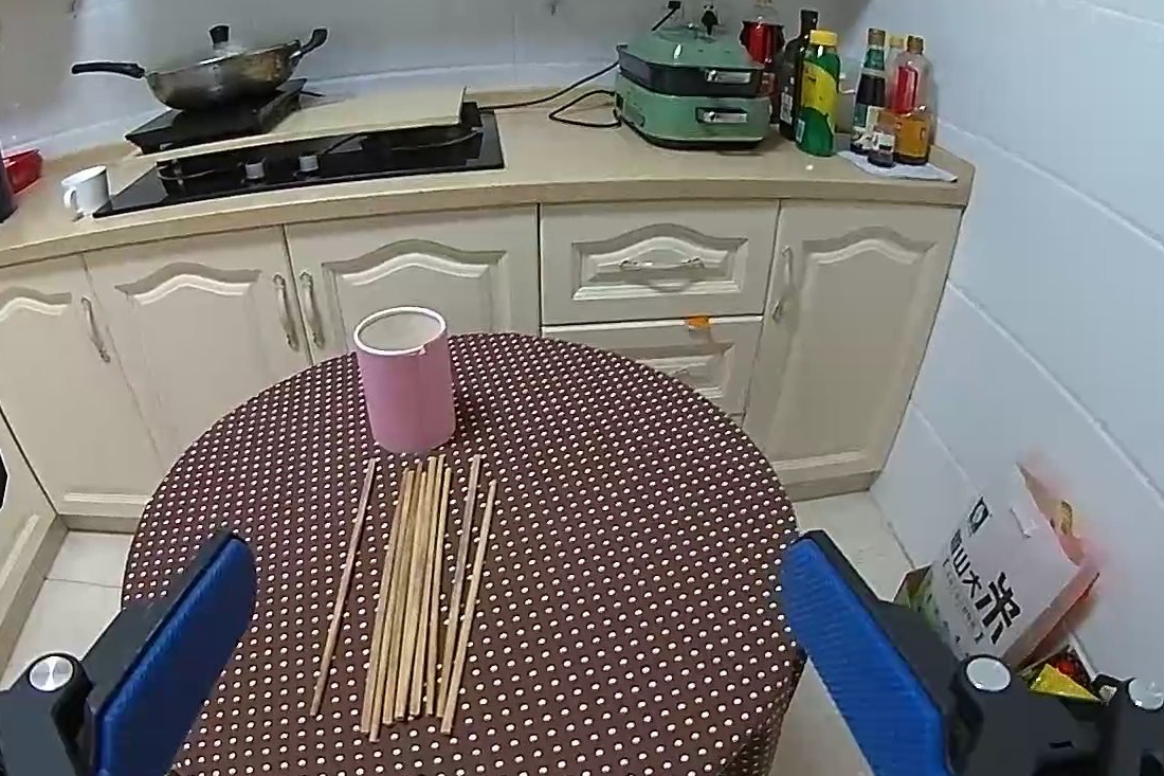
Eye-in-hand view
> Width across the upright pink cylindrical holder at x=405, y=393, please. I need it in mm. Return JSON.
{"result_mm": 78}
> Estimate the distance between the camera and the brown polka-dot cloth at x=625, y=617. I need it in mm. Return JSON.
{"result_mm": 417}
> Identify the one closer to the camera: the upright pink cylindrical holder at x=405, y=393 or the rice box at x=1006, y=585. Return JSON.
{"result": "upright pink cylindrical holder"}
